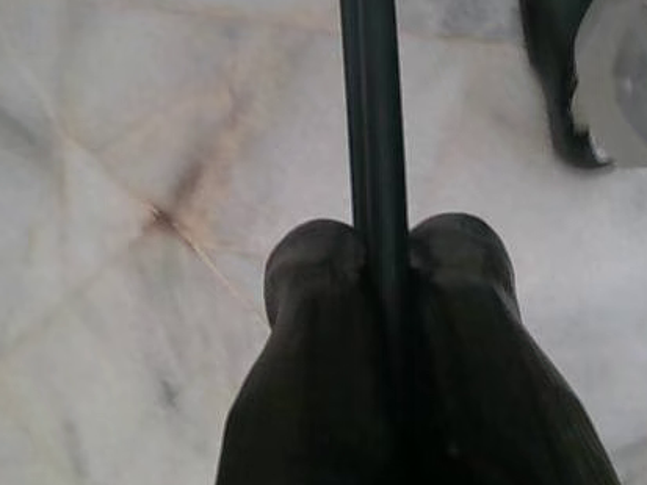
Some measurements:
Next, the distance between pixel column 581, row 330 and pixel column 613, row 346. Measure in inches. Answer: Approximately 1.3 in
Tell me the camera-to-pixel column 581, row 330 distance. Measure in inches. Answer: Approximately 24.3 in
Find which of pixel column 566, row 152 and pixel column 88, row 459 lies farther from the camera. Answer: Pixel column 88, row 459
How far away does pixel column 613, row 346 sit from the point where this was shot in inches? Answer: Approximately 24.2 in
